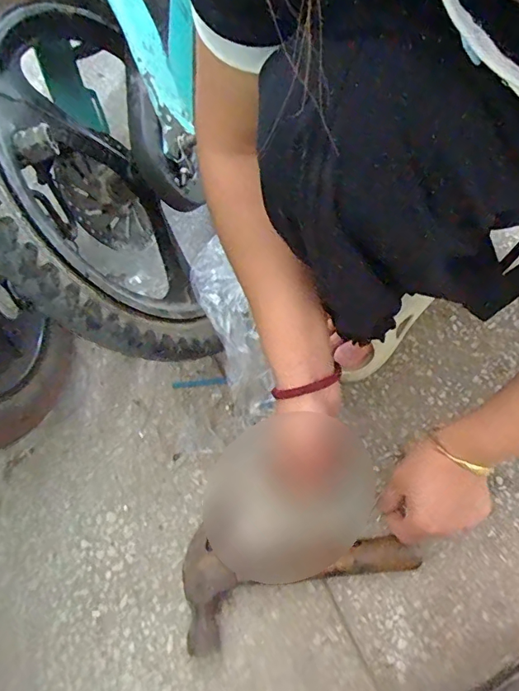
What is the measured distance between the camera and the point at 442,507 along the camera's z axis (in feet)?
1.317

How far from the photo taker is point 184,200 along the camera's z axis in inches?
17.73

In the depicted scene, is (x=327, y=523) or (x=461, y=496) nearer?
(x=461, y=496)

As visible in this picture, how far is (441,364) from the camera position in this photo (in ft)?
1.792

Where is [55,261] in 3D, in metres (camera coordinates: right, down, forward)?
(-0.150, -0.062, 0.343)

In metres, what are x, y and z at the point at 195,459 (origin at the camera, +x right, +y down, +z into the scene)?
(-0.068, 0.123, 0.501)

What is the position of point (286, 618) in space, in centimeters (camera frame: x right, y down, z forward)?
(2.6, 25.6, 43.9)

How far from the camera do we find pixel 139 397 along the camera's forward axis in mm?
530

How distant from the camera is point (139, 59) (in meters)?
0.423

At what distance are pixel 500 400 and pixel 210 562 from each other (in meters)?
0.293

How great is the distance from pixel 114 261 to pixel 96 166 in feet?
0.499

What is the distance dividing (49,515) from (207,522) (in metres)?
0.166

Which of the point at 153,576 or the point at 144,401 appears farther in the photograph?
the point at 144,401

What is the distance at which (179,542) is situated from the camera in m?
0.467

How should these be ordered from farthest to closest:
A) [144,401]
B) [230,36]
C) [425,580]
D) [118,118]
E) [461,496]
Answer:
1. [118,118]
2. [144,401]
3. [425,580]
4. [461,496]
5. [230,36]

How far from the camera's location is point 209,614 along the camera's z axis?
0.415 meters

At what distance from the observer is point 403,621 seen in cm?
43.9

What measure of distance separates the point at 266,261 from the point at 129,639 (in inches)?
14.38

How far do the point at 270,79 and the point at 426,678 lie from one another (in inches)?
19.48

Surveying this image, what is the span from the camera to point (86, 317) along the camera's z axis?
1.157ft

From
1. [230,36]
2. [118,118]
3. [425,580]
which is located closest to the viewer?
[230,36]

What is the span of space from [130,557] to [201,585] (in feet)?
0.276
